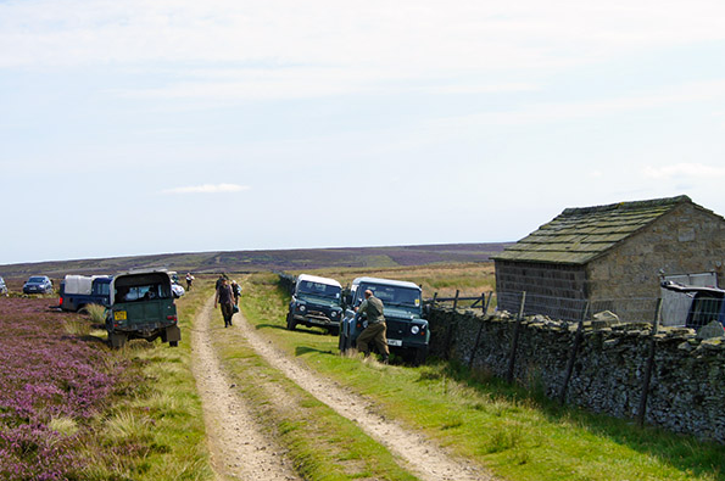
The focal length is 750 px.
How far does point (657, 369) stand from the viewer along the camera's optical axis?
488 inches

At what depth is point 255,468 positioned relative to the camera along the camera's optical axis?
34.6 ft

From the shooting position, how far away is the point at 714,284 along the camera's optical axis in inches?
913

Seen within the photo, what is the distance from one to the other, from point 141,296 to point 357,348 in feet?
27.2

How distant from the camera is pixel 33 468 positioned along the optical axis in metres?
9.25

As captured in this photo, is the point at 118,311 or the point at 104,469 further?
the point at 118,311

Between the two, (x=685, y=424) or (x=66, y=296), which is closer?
(x=685, y=424)

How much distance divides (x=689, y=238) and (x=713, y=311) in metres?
8.82

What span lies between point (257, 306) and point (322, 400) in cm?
3357

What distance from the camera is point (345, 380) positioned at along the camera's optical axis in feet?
56.9

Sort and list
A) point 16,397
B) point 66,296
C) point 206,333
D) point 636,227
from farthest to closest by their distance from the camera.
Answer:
point 66,296 → point 206,333 → point 636,227 → point 16,397

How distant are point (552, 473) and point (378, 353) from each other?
11797 millimetres

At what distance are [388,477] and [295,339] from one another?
18377 millimetres

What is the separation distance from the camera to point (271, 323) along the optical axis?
1379 inches

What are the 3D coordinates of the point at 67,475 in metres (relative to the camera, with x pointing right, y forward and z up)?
(-3.55, 9.06, -2.83)

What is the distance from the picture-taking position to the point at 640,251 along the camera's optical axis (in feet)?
74.0

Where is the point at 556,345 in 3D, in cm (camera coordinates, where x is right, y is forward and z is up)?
(416, 1600, -225)

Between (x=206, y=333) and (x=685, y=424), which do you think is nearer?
(x=685, y=424)

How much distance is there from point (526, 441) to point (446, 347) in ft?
42.0

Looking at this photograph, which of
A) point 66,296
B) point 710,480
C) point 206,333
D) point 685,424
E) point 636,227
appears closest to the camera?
point 710,480

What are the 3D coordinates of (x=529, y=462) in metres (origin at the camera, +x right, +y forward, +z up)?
(2.23, 9.91, -2.96)

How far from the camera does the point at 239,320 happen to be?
3592cm

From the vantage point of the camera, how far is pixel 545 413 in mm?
13850
